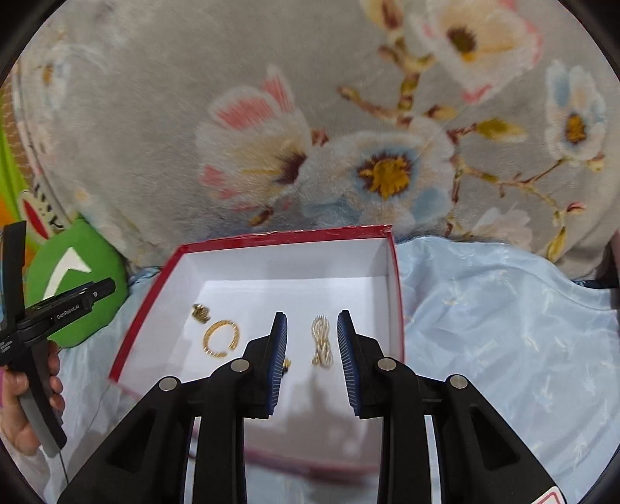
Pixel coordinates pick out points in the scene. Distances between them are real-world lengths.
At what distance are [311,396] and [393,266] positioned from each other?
16.9 cm

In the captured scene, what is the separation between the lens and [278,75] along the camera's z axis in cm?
19.3

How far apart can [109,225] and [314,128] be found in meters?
0.479

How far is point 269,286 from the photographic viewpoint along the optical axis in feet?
1.196

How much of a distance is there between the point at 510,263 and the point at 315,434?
0.356 m

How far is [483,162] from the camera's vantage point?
0.748 feet

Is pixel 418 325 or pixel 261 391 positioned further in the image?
pixel 418 325

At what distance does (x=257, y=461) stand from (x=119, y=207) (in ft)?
1.577

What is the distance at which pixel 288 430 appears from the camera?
0.213 meters

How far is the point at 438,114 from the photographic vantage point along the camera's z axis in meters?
0.198

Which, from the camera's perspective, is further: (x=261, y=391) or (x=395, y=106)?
(x=395, y=106)

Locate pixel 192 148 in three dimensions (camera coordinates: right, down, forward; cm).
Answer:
(-16.0, -15.0, 26.9)

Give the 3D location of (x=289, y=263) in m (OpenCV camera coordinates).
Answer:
(-0.031, 0.004, 0.338)

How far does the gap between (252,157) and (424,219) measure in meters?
0.253

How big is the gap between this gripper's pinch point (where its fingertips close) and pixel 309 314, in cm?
18.8

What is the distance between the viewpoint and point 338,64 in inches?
7.08

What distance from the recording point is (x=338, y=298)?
32.0 centimetres

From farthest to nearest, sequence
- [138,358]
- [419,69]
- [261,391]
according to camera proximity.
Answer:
[138,358]
[419,69]
[261,391]

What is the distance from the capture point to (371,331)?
0.275 metres

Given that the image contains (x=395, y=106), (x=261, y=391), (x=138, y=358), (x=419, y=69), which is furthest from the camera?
(x=138, y=358)

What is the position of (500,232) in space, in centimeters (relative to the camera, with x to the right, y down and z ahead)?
(30.8, -4.5, 30.1)

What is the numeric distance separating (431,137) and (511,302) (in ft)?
0.767

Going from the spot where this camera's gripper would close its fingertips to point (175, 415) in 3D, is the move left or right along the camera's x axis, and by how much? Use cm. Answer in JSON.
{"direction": "left", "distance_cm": 4.2}

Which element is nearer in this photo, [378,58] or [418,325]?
[378,58]

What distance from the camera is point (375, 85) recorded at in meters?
0.191

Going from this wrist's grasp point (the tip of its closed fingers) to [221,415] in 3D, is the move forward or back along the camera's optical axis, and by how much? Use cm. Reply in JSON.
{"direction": "back", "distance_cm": 7.5}

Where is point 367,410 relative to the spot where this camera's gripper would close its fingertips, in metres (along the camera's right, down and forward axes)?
(0.017, 0.011, -0.065)
